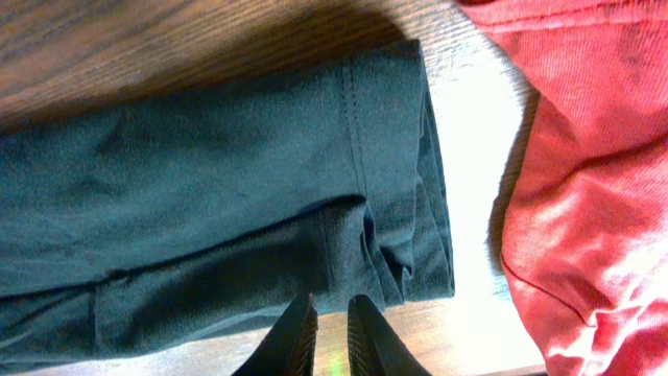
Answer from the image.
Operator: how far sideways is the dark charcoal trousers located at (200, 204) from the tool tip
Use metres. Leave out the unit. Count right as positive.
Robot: -0.06
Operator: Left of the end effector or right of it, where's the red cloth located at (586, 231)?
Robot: right
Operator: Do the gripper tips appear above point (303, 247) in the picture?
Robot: no
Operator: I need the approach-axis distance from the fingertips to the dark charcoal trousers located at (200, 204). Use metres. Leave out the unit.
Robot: 0.06
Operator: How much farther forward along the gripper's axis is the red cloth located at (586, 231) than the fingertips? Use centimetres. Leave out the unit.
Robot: 5
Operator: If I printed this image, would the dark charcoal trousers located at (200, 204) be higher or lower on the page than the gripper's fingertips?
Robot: higher
